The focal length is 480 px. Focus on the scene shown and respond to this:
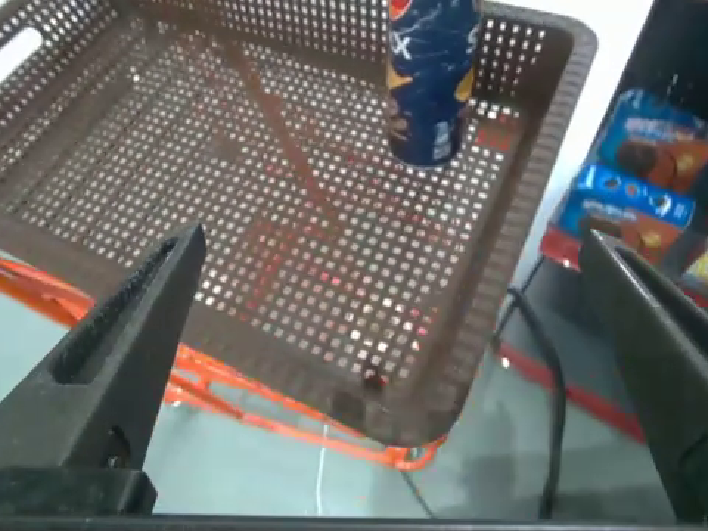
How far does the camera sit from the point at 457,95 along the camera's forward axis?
276 mm

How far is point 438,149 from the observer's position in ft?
1.044

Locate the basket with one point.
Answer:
(103, 162)

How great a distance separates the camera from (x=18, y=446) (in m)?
0.068

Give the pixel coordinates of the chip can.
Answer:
[431, 77]

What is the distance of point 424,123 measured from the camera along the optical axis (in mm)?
291
